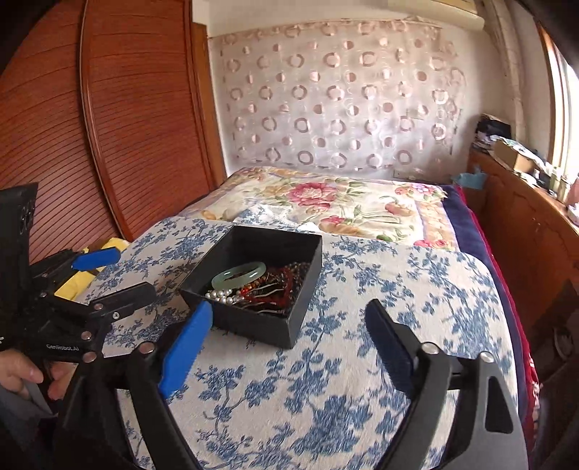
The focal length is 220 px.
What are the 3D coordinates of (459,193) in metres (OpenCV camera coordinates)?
(1.031, -0.306, 1.023)

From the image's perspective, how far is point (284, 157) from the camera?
2.106 m

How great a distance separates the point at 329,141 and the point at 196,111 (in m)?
1.236

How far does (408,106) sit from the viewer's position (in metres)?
1.430

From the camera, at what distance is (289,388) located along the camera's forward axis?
0.578 ft

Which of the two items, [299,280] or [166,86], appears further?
[166,86]

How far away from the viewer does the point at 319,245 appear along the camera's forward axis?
0.834 ft

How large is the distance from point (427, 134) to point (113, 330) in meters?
2.221

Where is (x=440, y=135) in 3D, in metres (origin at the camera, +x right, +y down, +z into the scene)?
(1.331, -0.950, 1.445)

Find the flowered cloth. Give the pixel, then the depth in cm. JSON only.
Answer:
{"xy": [362, 380], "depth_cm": 17.4}

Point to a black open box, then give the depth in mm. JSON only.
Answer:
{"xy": [275, 240], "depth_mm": 292}

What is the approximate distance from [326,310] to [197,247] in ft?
0.819

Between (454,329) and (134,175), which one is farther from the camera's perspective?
(134,175)

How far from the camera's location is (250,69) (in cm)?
162.4

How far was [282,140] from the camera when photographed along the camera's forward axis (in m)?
2.012

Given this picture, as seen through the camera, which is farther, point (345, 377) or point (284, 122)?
point (284, 122)

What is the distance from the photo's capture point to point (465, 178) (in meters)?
1.216

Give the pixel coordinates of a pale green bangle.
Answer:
(239, 274)

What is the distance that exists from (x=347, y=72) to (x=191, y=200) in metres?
1.635

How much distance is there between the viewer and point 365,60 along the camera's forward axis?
1.312 m
